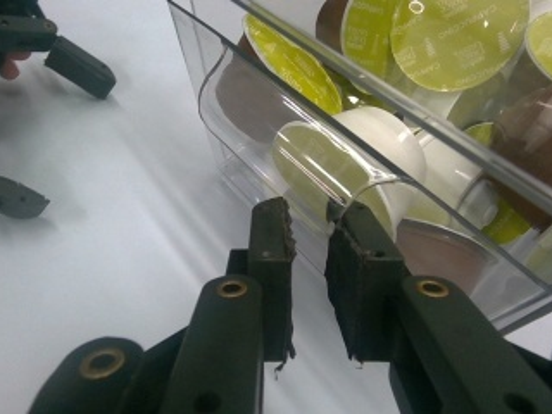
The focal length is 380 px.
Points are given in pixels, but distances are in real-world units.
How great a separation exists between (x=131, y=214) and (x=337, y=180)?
0.456 ft

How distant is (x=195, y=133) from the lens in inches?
9.41

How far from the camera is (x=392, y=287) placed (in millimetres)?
75

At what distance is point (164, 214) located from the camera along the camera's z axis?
20.7 cm

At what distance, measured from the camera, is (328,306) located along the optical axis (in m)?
0.177

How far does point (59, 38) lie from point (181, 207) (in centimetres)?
13.4

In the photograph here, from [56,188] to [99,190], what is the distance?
26 millimetres

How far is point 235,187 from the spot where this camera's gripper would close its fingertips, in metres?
0.104

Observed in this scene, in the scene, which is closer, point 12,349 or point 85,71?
point 12,349

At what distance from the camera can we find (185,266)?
19.0 centimetres

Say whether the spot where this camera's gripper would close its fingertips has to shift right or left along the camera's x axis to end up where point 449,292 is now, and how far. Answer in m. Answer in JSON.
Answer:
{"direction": "right", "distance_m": 0.023}

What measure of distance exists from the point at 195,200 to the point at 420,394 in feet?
0.549

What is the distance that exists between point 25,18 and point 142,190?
0.123 metres

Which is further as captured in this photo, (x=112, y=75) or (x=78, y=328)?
(x=112, y=75)

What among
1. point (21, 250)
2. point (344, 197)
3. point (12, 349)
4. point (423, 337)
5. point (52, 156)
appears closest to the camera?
point (423, 337)

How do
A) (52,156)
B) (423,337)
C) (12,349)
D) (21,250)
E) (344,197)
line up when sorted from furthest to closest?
1. (52,156)
2. (21,250)
3. (12,349)
4. (344,197)
5. (423,337)

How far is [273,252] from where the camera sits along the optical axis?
7.8cm

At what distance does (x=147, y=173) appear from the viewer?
22.3 cm

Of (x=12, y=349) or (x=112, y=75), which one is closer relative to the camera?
(x=12, y=349)

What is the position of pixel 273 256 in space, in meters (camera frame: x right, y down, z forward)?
(-0.001, 0.010, 0.077)

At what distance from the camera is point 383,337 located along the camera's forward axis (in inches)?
3.05

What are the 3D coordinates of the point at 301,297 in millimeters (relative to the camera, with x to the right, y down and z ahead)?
(12, 43, 179)

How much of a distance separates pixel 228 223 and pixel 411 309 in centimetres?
14.5

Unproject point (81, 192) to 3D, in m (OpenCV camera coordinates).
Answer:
(-0.113, -0.009, 0.217)

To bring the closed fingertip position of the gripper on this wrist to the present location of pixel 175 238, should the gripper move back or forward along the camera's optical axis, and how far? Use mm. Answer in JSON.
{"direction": "forward", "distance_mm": 86}

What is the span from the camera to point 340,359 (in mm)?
164

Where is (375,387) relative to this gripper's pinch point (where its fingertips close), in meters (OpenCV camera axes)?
(0.033, 0.070, 0.045)
